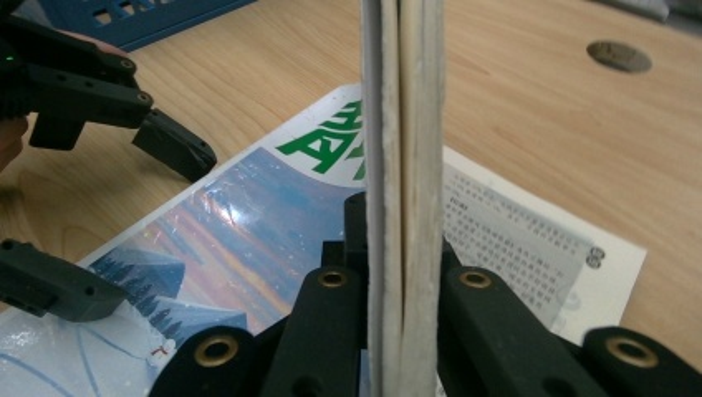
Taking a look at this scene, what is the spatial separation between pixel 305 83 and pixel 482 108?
12.7cm

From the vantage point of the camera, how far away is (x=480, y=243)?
0.599 ft

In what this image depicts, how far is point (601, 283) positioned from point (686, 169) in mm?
113

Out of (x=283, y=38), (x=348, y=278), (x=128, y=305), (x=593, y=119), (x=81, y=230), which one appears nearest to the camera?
(x=348, y=278)

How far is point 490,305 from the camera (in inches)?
2.61

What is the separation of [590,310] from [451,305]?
133 millimetres

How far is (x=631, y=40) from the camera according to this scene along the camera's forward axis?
31.4cm

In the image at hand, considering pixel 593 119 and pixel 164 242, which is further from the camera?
pixel 593 119

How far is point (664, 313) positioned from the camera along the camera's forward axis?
0.163 meters

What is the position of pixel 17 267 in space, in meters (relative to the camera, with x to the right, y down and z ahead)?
(-0.111, 0.023, 0.120)

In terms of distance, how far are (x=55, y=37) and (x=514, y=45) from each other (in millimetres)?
312

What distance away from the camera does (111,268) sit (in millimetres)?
150

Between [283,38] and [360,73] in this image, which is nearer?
[360,73]

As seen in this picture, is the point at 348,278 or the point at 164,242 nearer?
the point at 348,278

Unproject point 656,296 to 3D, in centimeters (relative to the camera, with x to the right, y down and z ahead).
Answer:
(14.4, 4.6, 16.8)

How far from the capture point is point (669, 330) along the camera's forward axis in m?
0.158

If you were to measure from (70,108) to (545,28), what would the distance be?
0.360 meters

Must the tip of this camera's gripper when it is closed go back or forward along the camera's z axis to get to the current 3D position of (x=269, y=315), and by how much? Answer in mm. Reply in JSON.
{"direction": "forward", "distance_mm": 27}

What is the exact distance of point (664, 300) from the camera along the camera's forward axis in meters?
0.167

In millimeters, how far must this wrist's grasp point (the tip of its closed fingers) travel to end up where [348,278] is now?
39

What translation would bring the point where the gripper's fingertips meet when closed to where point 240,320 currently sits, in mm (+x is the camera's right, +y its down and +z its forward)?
(-51, 40, 26)

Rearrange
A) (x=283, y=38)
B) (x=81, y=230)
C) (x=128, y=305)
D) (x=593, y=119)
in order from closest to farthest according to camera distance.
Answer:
(x=128, y=305)
(x=81, y=230)
(x=593, y=119)
(x=283, y=38)

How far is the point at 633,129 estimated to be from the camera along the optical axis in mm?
240

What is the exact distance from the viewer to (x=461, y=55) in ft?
0.951

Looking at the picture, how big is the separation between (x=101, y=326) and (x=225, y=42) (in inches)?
9.35

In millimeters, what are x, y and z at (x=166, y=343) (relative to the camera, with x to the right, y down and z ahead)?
(-68, 53, 132)

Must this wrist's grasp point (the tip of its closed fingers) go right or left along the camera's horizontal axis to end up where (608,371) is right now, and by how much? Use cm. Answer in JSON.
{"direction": "right", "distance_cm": 3.0}
